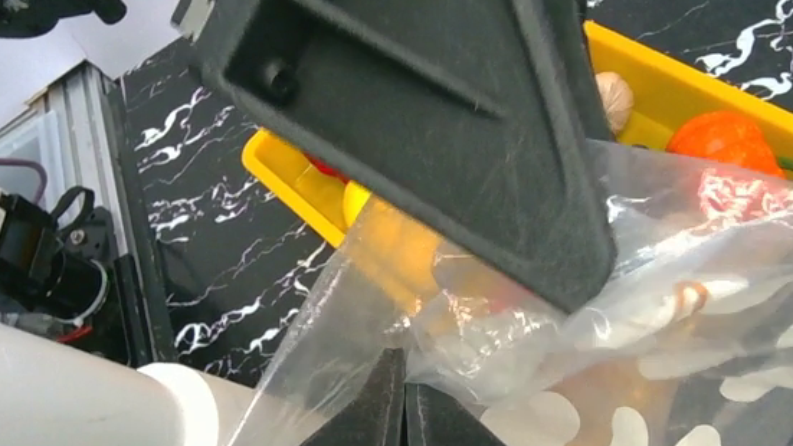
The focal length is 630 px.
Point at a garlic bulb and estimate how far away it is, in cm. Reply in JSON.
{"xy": [622, 98], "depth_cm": 44.6}
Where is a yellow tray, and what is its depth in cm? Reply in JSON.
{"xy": [678, 92], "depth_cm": 42.0}
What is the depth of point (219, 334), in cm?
54.0
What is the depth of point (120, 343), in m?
0.572
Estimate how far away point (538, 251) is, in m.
0.106
